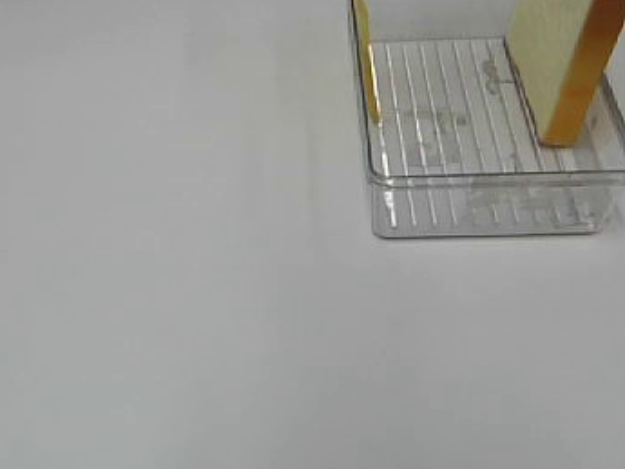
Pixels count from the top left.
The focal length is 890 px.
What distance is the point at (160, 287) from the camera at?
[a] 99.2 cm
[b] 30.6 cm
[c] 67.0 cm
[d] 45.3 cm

d

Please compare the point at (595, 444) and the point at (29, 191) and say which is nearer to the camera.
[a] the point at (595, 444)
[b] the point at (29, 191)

a

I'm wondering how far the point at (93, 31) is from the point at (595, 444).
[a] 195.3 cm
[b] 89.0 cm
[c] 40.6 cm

c

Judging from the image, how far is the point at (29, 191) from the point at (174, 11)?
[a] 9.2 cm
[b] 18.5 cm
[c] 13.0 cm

b

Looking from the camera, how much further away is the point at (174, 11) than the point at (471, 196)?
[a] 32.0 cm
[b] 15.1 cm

b

